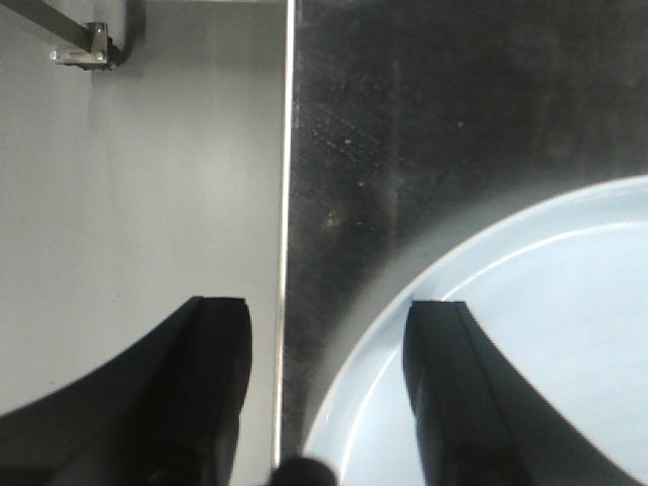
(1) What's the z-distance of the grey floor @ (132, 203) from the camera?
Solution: 94.2 centimeters.
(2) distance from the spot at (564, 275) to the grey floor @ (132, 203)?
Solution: 90.2 centimeters.
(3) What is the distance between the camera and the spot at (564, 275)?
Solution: 13.7 centimeters.
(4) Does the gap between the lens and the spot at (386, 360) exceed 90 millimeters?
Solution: Yes.
